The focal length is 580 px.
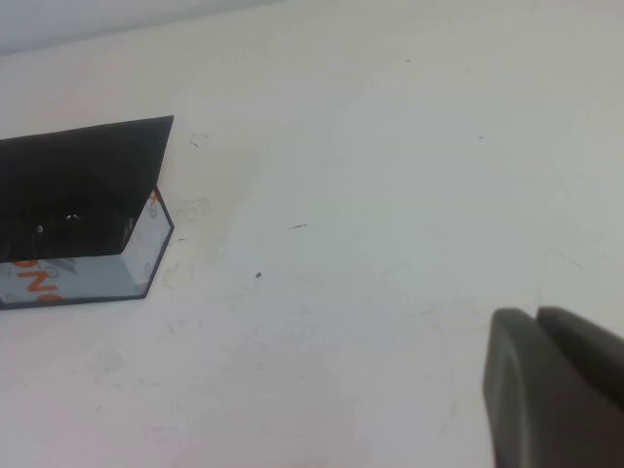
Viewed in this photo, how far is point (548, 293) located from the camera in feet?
0.99

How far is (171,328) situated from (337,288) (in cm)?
9.6

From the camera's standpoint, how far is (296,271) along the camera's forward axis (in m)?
0.35

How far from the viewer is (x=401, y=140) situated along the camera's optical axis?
436 millimetres

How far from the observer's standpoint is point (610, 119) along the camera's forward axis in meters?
0.41

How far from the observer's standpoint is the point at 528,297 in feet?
0.99

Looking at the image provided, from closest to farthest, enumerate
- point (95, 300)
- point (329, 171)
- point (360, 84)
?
1. point (95, 300)
2. point (329, 171)
3. point (360, 84)

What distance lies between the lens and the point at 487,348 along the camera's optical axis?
0.921 ft

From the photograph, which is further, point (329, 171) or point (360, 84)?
point (360, 84)

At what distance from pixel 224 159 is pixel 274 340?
7.72 inches

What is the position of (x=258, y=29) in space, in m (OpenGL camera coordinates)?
(-0.050, 0.237, -0.662)

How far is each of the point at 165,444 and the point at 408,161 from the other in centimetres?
24.8

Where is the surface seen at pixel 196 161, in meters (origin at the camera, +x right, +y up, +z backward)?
(-0.085, 0.063, -0.465)

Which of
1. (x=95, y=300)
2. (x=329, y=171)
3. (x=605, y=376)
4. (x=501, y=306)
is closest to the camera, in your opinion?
(x=605, y=376)

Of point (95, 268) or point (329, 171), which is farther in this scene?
point (329, 171)

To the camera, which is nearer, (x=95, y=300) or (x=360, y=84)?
(x=95, y=300)

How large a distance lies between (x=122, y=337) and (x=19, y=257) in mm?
76

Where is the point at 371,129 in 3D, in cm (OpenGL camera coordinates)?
(5.3, 8.7, -45.6)

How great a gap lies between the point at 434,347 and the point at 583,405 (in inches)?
8.32

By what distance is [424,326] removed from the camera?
0.30m

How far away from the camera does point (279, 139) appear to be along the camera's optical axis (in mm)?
468

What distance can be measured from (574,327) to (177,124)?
0.46m

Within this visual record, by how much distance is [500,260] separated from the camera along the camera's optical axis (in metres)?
0.32
